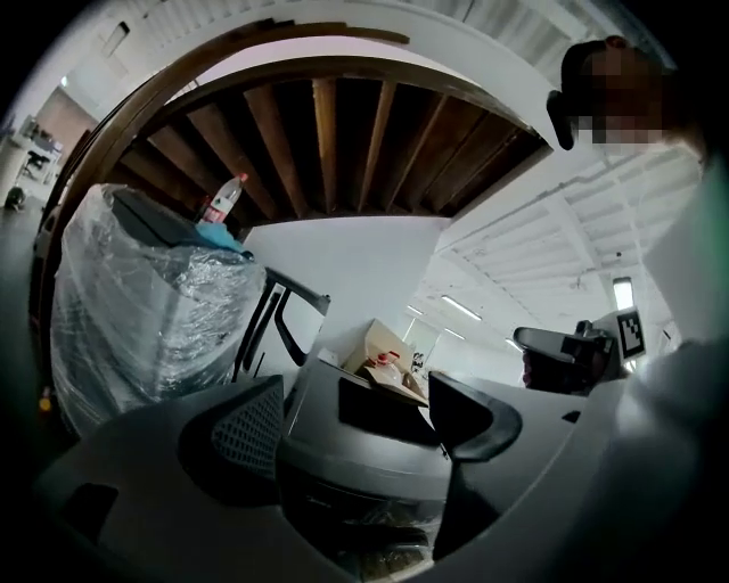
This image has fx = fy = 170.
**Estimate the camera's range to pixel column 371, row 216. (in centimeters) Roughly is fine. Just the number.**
162

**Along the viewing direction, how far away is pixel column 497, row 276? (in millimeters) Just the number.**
2314

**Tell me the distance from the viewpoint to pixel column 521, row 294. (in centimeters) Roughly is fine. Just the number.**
229

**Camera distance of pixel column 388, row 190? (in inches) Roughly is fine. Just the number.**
51

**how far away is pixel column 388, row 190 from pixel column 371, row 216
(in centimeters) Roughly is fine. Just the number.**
37

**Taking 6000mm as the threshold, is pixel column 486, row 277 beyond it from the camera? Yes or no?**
No

